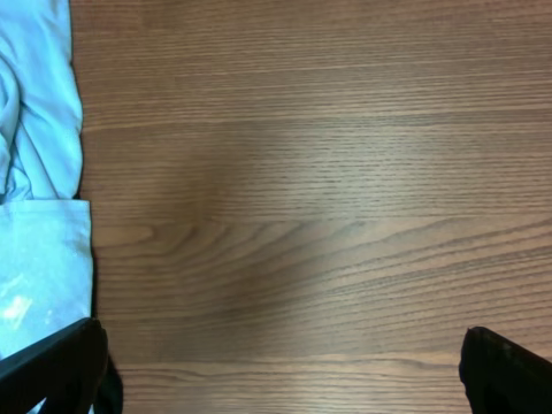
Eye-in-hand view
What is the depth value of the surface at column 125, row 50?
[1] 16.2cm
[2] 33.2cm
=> [2] 33.2cm
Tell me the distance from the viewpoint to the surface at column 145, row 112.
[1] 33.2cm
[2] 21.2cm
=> [1] 33.2cm
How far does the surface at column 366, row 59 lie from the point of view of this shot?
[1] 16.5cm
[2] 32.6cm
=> [2] 32.6cm
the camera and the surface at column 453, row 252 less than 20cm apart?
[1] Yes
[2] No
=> [2] No
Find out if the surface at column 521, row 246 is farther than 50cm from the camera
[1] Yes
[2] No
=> [2] No
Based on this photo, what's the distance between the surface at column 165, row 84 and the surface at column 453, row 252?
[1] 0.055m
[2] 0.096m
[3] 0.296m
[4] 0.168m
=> [3] 0.296m
